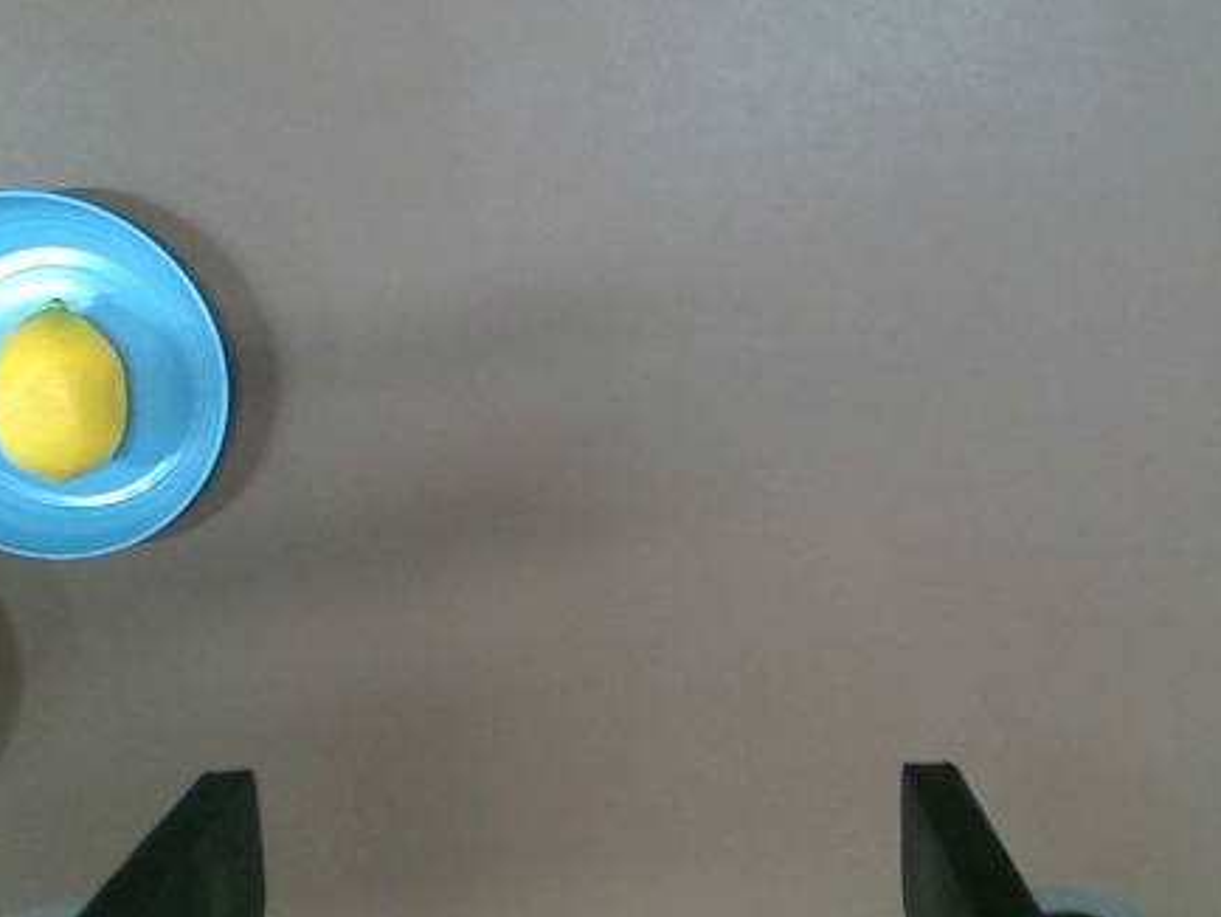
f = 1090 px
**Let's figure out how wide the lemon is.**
about 2.9 inches

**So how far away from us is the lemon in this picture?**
about 20.8 inches

